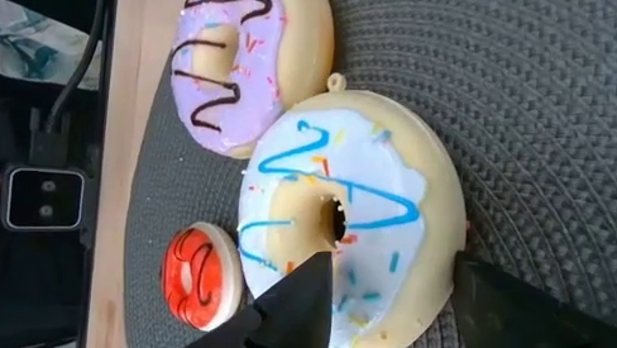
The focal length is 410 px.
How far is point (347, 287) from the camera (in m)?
0.115
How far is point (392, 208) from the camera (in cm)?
10.7
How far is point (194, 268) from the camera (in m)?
0.183
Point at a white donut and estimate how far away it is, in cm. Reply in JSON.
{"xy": [349, 156], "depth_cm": 11.5}
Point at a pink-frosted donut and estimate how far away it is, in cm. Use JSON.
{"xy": [254, 44], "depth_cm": 13.9}
